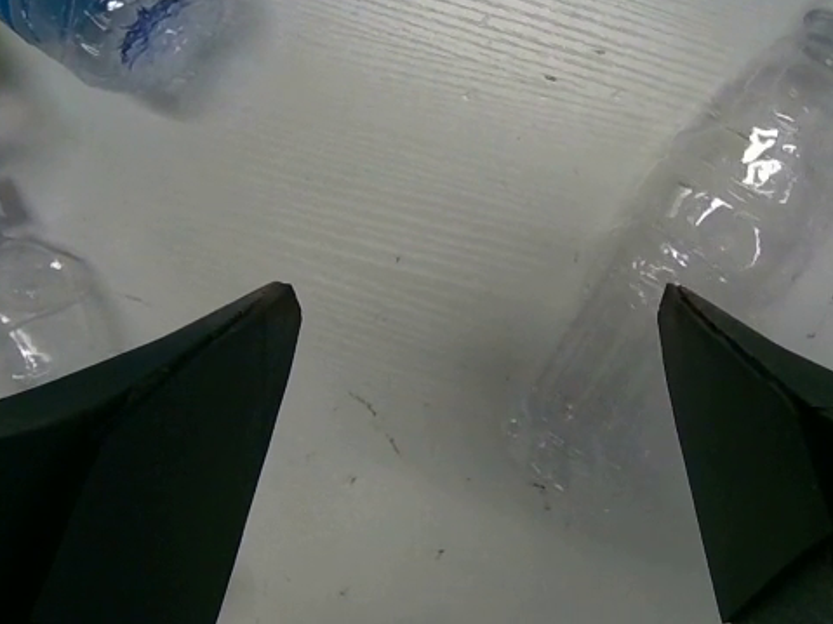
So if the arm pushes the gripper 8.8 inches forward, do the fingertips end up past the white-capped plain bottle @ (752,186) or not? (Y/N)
Y
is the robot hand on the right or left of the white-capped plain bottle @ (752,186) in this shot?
left
